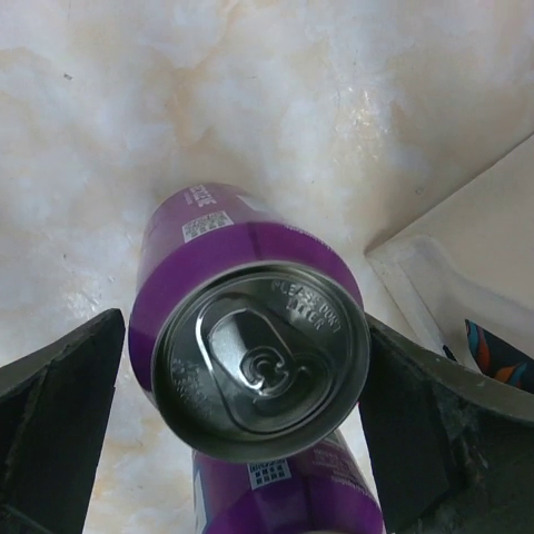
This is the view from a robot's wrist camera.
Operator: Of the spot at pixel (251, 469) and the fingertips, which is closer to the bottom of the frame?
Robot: the spot at pixel (251, 469)
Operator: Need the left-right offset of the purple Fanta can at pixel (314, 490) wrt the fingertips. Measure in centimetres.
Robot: right: 2.5 centimetres
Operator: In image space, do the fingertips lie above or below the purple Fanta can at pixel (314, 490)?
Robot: above
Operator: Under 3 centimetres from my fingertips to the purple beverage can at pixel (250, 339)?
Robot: no
